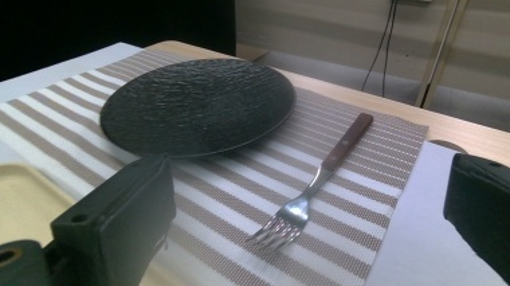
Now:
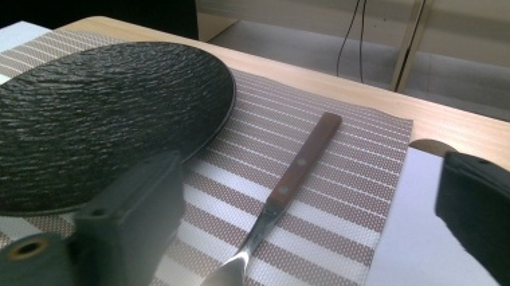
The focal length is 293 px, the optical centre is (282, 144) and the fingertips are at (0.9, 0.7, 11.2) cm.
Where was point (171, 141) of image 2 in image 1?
[249, 125]
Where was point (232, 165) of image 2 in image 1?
[294, 144]
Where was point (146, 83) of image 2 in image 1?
[225, 88]
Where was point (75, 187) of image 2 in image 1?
[190, 147]
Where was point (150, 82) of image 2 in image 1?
[228, 87]
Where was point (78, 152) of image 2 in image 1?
[185, 128]
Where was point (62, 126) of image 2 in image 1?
[170, 112]
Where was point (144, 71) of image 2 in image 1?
[222, 79]
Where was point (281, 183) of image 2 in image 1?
[331, 154]
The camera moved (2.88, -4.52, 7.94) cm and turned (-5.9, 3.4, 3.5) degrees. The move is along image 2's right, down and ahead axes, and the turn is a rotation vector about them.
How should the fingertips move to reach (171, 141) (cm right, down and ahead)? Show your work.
Match in image 1: (249, 125)
Lens distortion: small
Corrected for the turn = (249, 125) rotated by (5.9, -3.4, -3.5) degrees = (229, 97)
Shift in x = 229 - 171 = 58 px
Pixels from centre = 229 - 282 = -53 px
Depth = (focal length * move right - pixels from centre * move ahead) / shift = (293 * 2.88 - (-53) * 7.94) / 58 = (843.84 - (-420.82)) / 58 = 1264.66 / 58 = 21.8 cm
Right of the camera = (x - centre x) * depth / focal length = (171 - 282) * 21.8 / 293 = -8.3 cm
Down from the camera = (y - centre y) * depth / focal length = (141 - 144) * 21.8 / 293 = -0.2 cm
From the fingertips = (right, down, depth) - fingertips = (-8.3, -0.2, 21.8) - (0.9, 0.7, 11.2) = (-9.2, -0.9, 10.6) cm
Between the fingers? no
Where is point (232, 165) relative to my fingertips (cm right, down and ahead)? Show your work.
Match in image 1: (294, 144)
Lens distortion: small
Corrected for the turn = (294, 144) rotated by (5.9, -3.4, -3.5) degrees = (276, 114)
Shift in y = 114 - 165 = -51 px
Pixels from centre = 114 - 144 = -30 px
Depth = (focal length * move down - pixels from centre * move ahead) / shift = (293 * (-4.52) - (-30) * 7.94) / (-51) = (-1324.36 - (-238.2)) / (-51) = -1086.16 / (-51) = 21.3 cm
Right of the camera = (x - centre x) * depth / focal length = (232 - 282) * 21.3 / 293 = -3.6 cm
Down from the camera = (y - centre y) * depth / focal length = (165 - 144) * 21.3 / 293 = 1.5 cm
From the fingertips = (right, down, depth) - fingertips = (-3.6, 1.5, 21.3) - (0.9, 0.7, 11.2) = (-4.5, 0.8, 10.1) cm
Between the fingers? no
